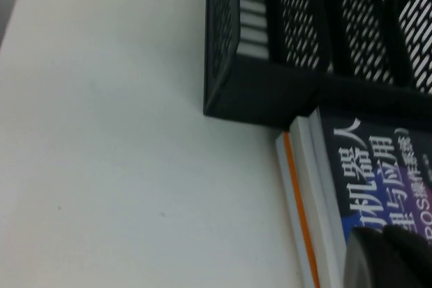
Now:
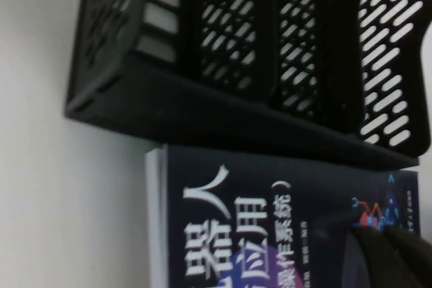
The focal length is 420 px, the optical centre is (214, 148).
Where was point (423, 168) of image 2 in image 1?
out of view
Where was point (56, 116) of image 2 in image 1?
[199, 116]
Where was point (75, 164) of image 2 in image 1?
[215, 145]
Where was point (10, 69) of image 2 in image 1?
[169, 91]
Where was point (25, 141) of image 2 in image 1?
[183, 132]
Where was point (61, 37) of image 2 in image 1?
[196, 68]
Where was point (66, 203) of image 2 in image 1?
[213, 169]
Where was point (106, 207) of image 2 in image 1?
[240, 172]
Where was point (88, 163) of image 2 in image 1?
[224, 144]
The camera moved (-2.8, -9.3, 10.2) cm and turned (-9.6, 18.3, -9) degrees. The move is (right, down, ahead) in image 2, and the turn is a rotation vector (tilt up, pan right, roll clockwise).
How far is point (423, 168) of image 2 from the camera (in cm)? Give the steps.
Same point in image 1: out of view, so can't triangulate
Depth by eye ≈ 59.5 cm
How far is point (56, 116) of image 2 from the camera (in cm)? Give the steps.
Same point in image 1: (199, 116)
Lens distortion: small
Corrected for the turn = (199, 116) rotated by (9.6, -18.3, 9) degrees = (68, 25)
Disparity in y = 25 - 116 = -91 px
Pixels from centre = 25 - 148 = -123 px
Depth = (focal length * move down - pixels from centre * move ahead) / disparity = (420 * (-9.3) - (-123) * 10.2) / (-91) = (-3906 - (-1254.6)) / (-91) = -2651.4 / (-91) = 29.1 cm
